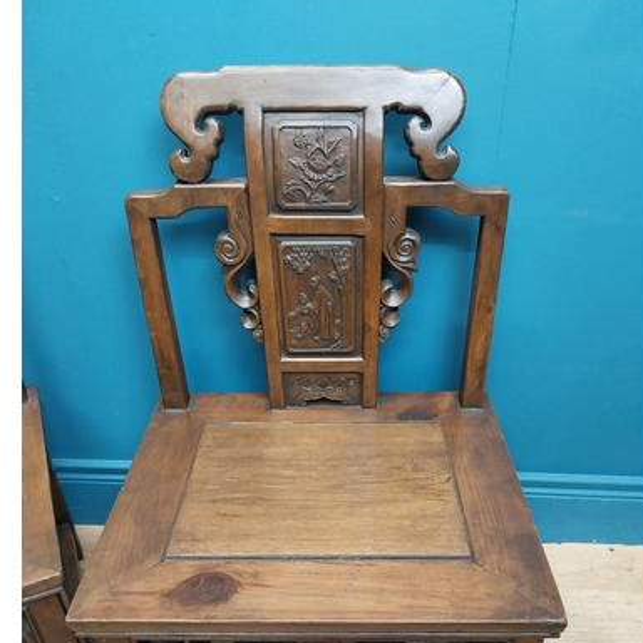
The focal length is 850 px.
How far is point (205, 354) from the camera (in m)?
1.33
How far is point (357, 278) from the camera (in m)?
1.12
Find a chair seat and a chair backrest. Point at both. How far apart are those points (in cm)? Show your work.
Chair seat: pixel (318, 528), depth ≈ 103.9 cm
Chair backrest: pixel (317, 220), depth ≈ 107.3 cm
Gap in the image plane ≈ 38.3 cm
Depth gap = 107.3 − 103.9 = 3.4 cm
Straight-line distance = √(gap in the image plane² + depth gap²) = √(38.3² + 3.4²) = 38.5 cm
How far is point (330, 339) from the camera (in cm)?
116.4
